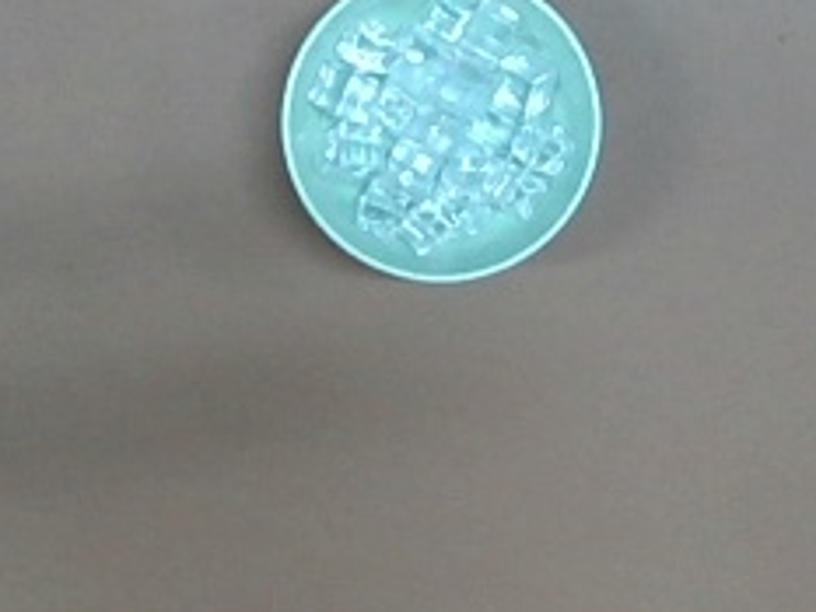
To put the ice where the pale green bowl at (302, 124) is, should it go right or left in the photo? Left.
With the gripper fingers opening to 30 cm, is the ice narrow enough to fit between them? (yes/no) Yes.
